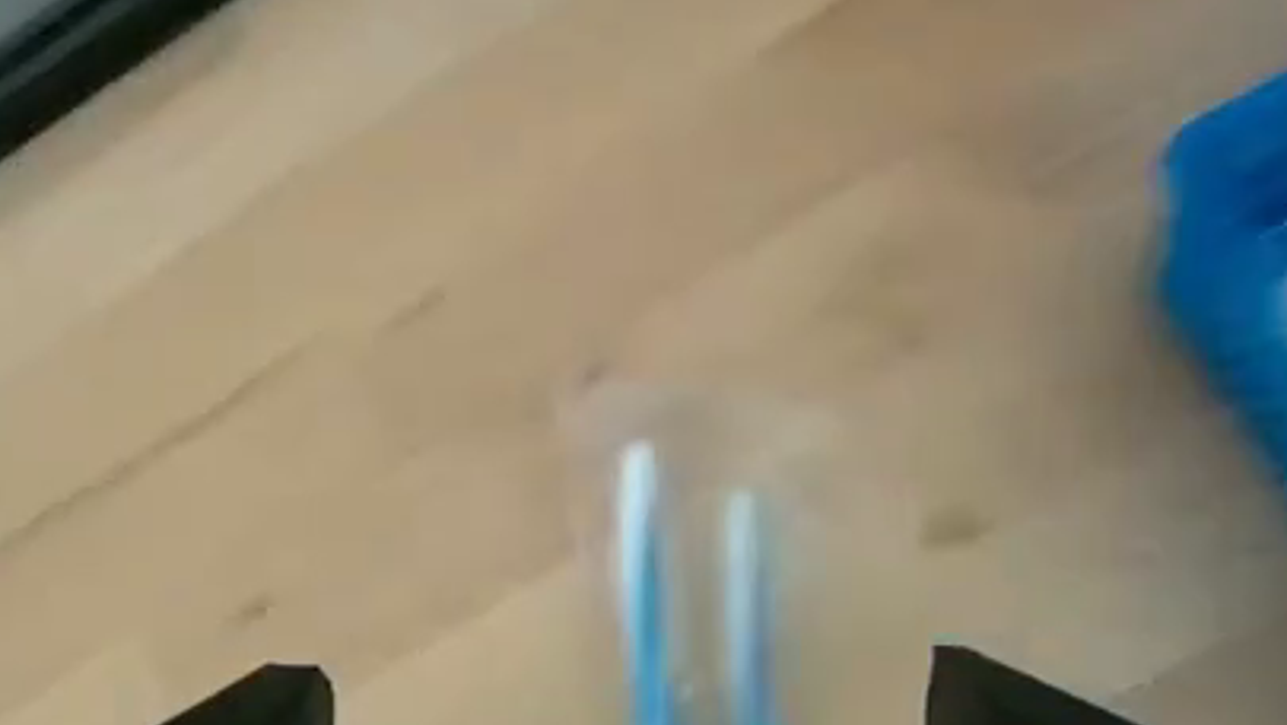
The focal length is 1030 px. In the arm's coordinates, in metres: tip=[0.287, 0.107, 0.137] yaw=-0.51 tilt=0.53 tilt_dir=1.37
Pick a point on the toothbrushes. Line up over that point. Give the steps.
Toothbrushes: at (656, 697)
Going straight down, the gripper lands at: (679, 673)
Offset right in the image ≈ -0.006 m
Offset up in the image ≈ -0.006 m
Image right, in the arm's axes = (cos(yaw), sin(yaw)) = (cos(-0.51), sin(-0.51)) = (0.873, -0.488)
Image up, in the arm's axes = (-sin(yaw), cos(yaw)) = (0.488, 0.873)
Move = offset right × image right + offset up × image up = -0.006 × (0.873, -0.488) + (-0.006) × (0.488, 0.873) = (-0.008, -0.002) m
New position = tip + move = (0.287, 0.107) + (-0.008, -0.002) = (0.279, 0.105) m
Length of the move = √((-0.008)² + (-0.002)²) = 0.008 m
Lined up before the move (within 0.02 m)? 0.008 < 0.02, so yes
